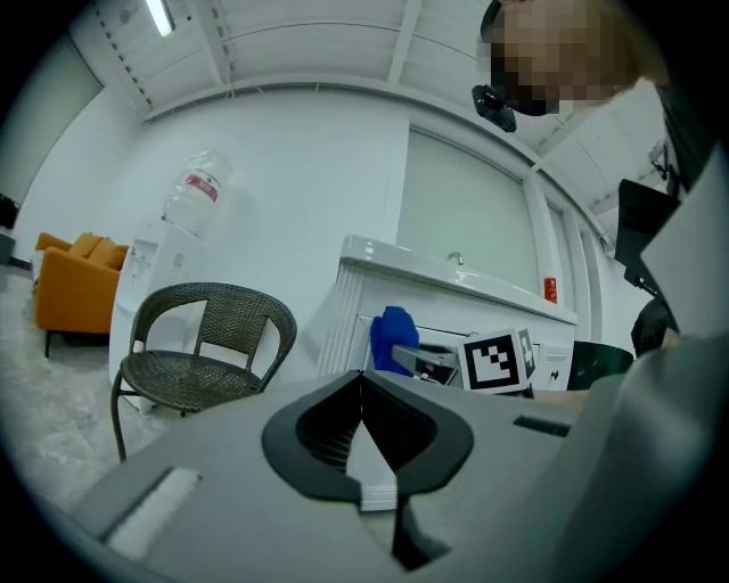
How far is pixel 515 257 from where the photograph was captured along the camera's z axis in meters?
1.232

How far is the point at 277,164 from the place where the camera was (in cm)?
94.3

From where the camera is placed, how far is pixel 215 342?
1.820 ft

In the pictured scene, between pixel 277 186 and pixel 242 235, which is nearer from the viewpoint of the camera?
pixel 242 235

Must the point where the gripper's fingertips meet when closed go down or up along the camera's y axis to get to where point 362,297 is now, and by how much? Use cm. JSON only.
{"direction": "up", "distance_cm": 3.1}

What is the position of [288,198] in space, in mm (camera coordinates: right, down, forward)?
(-430, -513, 897)

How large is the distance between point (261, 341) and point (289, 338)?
0.866 ft

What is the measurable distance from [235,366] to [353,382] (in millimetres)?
727

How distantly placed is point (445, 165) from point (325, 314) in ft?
5.508

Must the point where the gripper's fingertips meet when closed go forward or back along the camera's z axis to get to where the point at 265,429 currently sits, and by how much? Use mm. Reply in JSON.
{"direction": "back", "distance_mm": 65}

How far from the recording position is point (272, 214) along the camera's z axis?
0.862 m

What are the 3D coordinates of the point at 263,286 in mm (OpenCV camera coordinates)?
(-484, 1, 777)

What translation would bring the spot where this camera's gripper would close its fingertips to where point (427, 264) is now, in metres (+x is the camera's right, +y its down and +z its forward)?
(0.122, -0.096, 0.218)

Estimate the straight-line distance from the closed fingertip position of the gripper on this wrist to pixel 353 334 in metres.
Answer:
0.211

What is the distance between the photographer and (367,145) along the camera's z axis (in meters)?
1.065

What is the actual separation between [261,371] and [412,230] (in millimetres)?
1182

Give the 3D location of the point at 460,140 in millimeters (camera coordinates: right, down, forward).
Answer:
(1047, -1552, 1346)

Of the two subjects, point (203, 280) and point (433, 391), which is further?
point (203, 280)

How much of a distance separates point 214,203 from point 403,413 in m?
1.169

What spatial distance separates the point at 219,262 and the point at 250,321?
0.429 m

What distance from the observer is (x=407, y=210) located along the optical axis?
1.149m

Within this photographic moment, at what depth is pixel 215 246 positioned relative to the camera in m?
0.775

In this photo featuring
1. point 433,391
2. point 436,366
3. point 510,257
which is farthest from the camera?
point 510,257

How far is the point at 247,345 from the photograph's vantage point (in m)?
0.594

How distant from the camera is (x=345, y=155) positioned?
3.342 ft

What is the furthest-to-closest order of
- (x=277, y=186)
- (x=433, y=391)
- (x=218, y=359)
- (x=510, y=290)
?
(x=277, y=186), (x=218, y=359), (x=510, y=290), (x=433, y=391)

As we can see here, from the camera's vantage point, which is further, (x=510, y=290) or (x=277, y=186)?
(x=277, y=186)
